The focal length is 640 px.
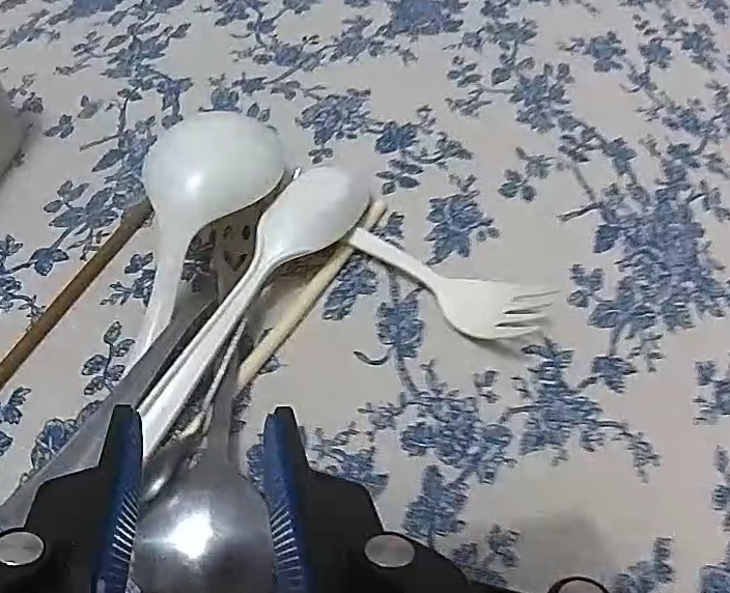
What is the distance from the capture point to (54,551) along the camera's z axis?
0.07 meters

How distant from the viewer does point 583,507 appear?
0.19 m

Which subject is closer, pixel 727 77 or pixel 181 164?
pixel 181 164

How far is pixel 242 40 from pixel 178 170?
0.538ft

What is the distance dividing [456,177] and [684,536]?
17.7 cm

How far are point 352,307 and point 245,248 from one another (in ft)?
0.15

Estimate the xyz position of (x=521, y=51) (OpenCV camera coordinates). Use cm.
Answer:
(9.8, -14.0, 35.1)

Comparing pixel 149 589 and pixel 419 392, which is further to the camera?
pixel 419 392

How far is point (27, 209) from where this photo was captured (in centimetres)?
26.6

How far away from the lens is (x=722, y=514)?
0.19m

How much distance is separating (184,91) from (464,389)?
214 millimetres

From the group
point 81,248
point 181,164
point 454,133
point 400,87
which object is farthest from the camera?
point 400,87

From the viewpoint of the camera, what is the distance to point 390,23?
1.200 feet

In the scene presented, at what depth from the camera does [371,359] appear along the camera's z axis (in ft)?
0.74

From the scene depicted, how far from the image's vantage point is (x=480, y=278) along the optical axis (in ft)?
0.82

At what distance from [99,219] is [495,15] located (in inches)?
10.81

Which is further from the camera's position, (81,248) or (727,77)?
(727,77)

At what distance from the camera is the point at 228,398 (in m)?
0.21

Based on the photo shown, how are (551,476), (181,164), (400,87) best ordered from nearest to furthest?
(551,476) < (181,164) < (400,87)

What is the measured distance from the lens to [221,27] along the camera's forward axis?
363 mm

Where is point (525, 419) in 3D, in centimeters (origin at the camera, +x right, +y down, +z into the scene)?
(5.6, 4.1, 21.3)

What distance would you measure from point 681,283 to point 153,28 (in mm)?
335

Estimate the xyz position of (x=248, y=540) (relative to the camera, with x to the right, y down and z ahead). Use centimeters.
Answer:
(-3.3, 7.5, 18.3)
